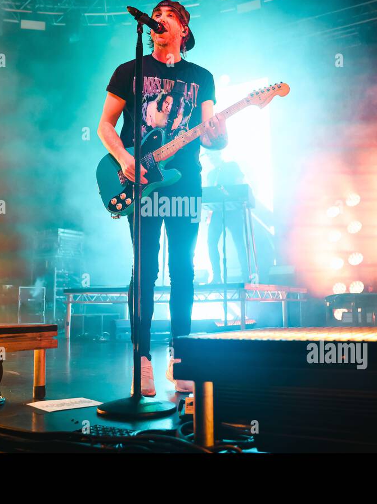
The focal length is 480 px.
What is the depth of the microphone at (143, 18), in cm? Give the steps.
Opposite edges: (126, 8), (165, 30)
Actual size across the line of sight ~ 17.9 cm
Size in the image = sqrt((165 - 126)**2 + (30 - 8)**2) = 45 px
Depth = focal length * actual size / size in the image = 480 * 17.9 / 45 = 190.9 cm
